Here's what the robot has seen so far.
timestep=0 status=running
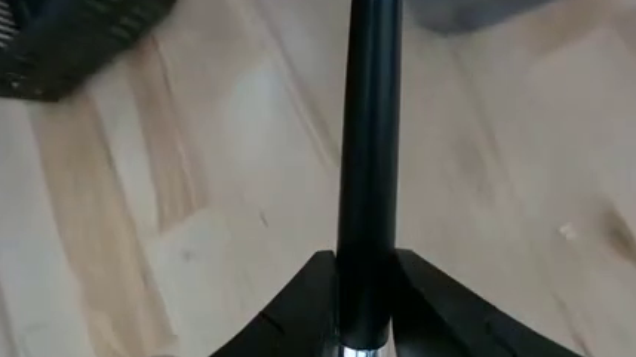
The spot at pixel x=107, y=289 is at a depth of 22.3 centimetres.
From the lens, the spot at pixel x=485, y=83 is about 18.0 centimetres away.
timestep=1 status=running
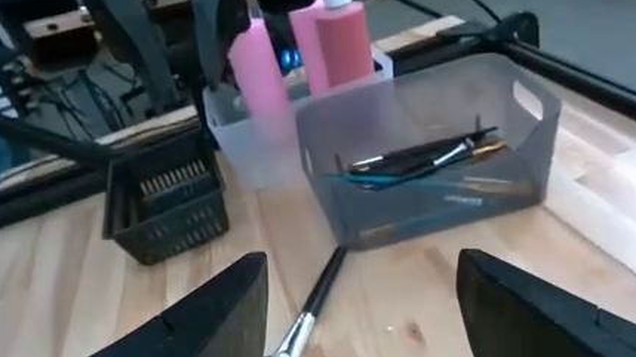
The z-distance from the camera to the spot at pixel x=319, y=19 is 47.5 centimetres.
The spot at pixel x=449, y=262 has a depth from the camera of 35.8 centimetres.
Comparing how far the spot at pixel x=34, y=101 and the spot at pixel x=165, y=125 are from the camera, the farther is the spot at pixel x=34, y=101.
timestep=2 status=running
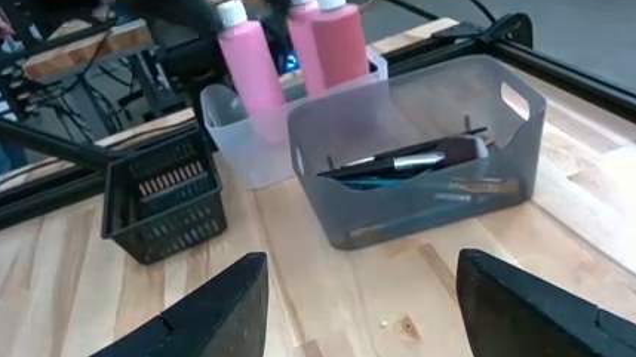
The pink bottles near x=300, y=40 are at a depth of 51.3 centimetres.
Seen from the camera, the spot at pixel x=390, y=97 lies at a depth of 47.8 centimetres.
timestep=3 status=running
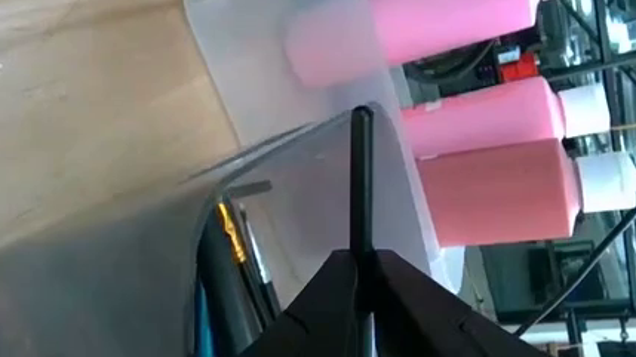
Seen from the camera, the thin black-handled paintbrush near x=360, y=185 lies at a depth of 10.4 centimetres.
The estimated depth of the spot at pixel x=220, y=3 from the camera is 21.9 centimetres.
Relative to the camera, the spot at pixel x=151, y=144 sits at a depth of 18.6 centimetres.
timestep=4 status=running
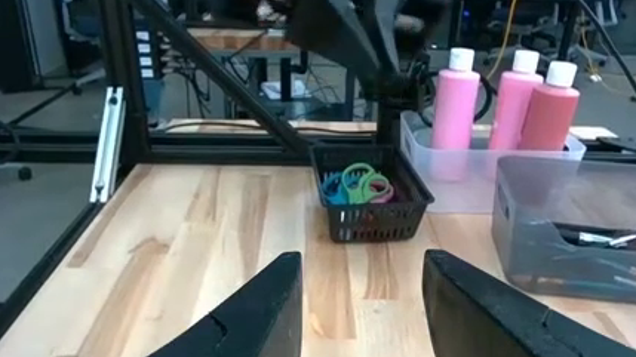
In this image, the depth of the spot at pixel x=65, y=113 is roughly 335.4 centimetres.
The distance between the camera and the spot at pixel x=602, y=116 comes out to 362.9 centimetres.
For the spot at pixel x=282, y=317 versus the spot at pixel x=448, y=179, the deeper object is the spot at pixel x=448, y=179.
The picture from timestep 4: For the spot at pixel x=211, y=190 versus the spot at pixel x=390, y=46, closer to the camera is the spot at pixel x=390, y=46.
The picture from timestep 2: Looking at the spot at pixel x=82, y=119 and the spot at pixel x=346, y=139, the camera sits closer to the spot at pixel x=346, y=139.
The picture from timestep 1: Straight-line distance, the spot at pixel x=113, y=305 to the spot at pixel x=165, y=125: 34.5 centimetres.
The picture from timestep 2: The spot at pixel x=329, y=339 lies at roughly 32.7 centimetres from the camera.
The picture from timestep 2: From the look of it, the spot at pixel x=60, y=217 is 59.3 centimetres from the camera.
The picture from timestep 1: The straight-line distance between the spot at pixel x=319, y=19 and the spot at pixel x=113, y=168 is 26.8 centimetres.
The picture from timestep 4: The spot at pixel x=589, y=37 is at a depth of 474.1 centimetres.
